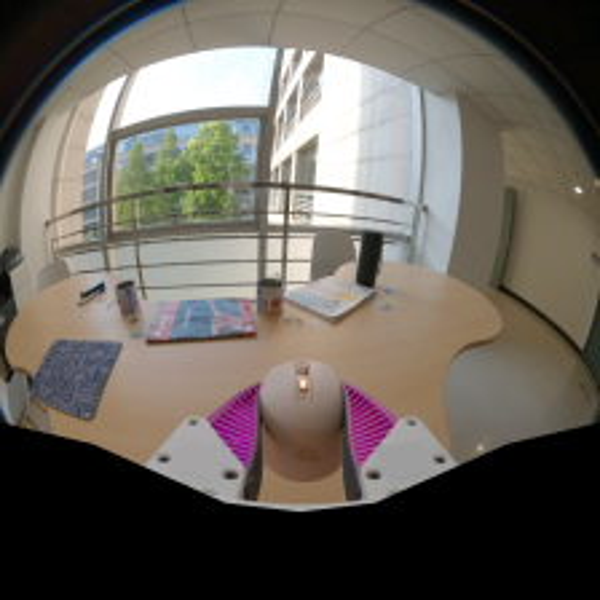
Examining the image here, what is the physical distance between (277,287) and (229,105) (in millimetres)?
1806

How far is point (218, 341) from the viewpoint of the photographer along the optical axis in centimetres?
50.9

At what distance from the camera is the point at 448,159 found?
60.68 inches

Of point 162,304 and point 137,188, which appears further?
point 137,188

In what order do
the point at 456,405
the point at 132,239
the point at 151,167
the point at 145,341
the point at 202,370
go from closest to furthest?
the point at 202,370 → the point at 145,341 → the point at 456,405 → the point at 151,167 → the point at 132,239

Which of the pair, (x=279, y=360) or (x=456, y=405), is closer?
(x=279, y=360)

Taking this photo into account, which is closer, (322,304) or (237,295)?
(322,304)

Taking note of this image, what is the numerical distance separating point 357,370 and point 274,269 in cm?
165.3

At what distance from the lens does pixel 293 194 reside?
1.845 m

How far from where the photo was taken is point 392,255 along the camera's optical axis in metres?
2.482

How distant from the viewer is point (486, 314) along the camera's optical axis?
0.730m

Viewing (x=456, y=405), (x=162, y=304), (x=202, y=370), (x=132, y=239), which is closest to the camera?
(x=202, y=370)

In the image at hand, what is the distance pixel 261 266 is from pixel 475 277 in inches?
85.47

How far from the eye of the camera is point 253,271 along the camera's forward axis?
6.620 ft

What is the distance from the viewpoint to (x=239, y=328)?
0.556m

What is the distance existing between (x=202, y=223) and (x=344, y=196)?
49.80 inches

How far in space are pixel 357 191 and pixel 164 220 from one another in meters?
1.663

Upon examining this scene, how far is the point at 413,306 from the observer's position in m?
0.746

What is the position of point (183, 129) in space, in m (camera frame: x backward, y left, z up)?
(-1.361, 0.972, 1.408)

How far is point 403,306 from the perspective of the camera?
746 millimetres

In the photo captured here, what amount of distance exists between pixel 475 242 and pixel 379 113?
221.1cm

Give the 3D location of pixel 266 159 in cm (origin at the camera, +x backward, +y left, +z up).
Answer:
(-163.1, 27.2, 112.4)

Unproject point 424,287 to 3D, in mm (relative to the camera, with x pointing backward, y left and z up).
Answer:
(-931, -547, 50)
